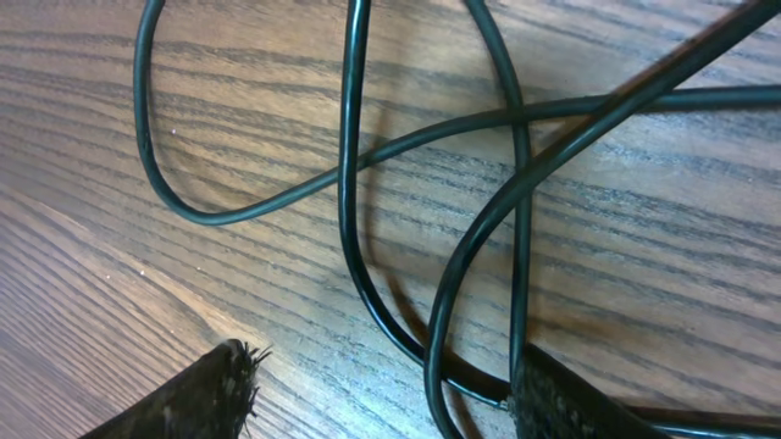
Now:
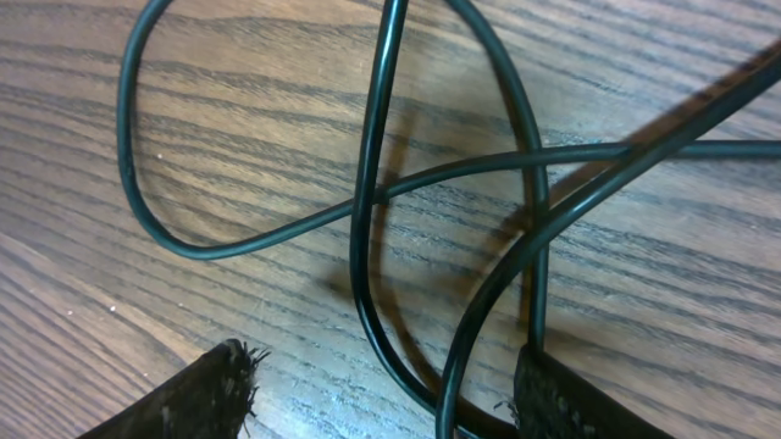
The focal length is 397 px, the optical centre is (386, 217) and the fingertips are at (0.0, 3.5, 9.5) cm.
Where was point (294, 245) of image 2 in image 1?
[295, 211]
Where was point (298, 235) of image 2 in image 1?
[296, 201]
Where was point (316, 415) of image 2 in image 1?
[320, 369]
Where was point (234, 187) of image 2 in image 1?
[240, 157]
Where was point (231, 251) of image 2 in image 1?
[236, 217]
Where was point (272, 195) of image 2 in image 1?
[273, 164]
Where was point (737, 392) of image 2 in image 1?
[730, 349]
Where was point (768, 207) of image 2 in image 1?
[766, 159]
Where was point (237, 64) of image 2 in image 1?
[237, 39]
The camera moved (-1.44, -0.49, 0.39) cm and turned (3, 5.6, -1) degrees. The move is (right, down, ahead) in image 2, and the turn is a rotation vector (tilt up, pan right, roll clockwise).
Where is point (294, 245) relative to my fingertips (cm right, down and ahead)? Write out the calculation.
Same point in image 1: (295, 211)
Lens distortion: small
Without the rotation = (295, 211) rotated by (-3, -5.6, 1) degrees = (253, 230)
Disparity in x = 253 - 294 = -41 px
Pixels from centre = 253 - 386 = -133 px
Depth = (focal length * move right - pixels from centre * move ahead) / disparity = (397 * (-1.44) - (-133) * 0.39) / (-41) = (-571.68 - (-51.87)) / (-41) = -519.81 / (-41) = 12.7 cm
Right of the camera = (x - centre x) * depth / focal length = (294 - 386) * 12.7 / 397 = -2.9 cm
Down from the camera = (y - centre y) * depth / focal length = (245 - 217) * 12.7 / 397 = 0.9 cm
From the fingertips = (right, down, depth) - fingertips = (-2.9, 0.9, 12.7) - (0.0, 3.5, 9.5) = (-2.9, -2.6, 3.2) cm
Would the fingertips close on that exact spot? no
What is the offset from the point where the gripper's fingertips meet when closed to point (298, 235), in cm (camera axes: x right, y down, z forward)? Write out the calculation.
Same point in image 1: (296, 201)
Lens distortion: small
Without the rotation = (296, 201) rotated by (-3, -5.6, 1) degrees = (254, 220)
Disparity in x = 254 - 298 = -44 px
Pixels from centre = 254 - 386 = -132 px
Depth = (focal length * move right - pixels from centre * move ahead) / disparity = (397 * (-1.44) - (-132) * 0.39) / (-44) = (-571.68 - (-51.48)) / (-44) = -520.2 / (-44) = 11.8 cm
Right of the camera = (x - centre x) * depth / focal length = (298 - 386) * 11.8 / 397 = -2.6 cm
Down from the camera = (y - centre y) * depth / focal length = (235 - 217) * 11.8 / 397 = 0.5 cm
From the fingertips = (right, down, depth) - fingertips = (-2.6, 0.5, 11.8) - (0.0, 3.5, 9.5) = (-2.6, -3.0, 2.3) cm
Would the fingertips close on that exact spot? no
